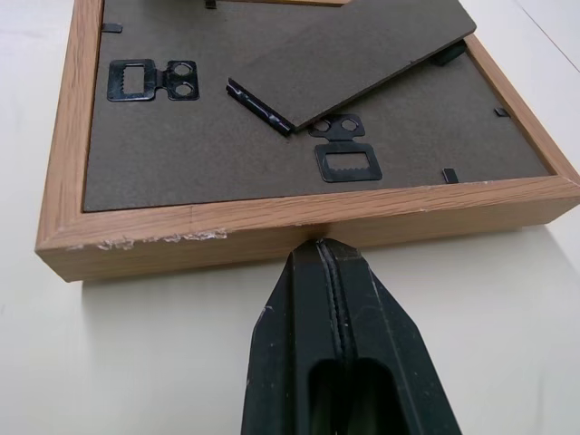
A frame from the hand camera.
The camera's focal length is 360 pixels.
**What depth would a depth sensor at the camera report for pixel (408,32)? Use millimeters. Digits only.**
155

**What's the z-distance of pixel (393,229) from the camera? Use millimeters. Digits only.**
109

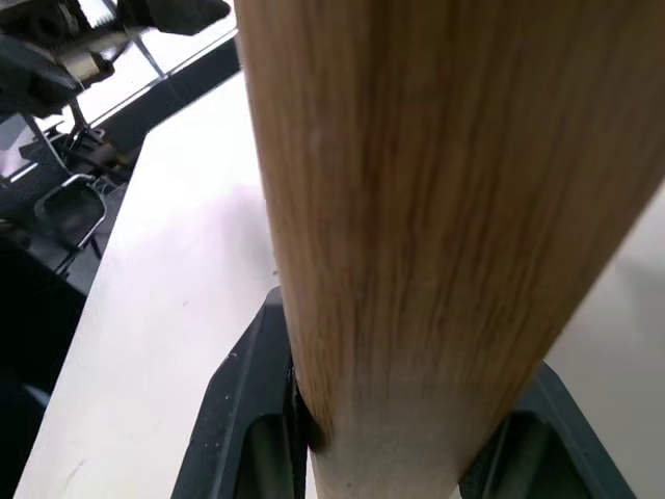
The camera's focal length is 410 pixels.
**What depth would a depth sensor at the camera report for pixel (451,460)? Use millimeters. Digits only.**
63

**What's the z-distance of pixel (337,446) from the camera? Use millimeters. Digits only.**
63

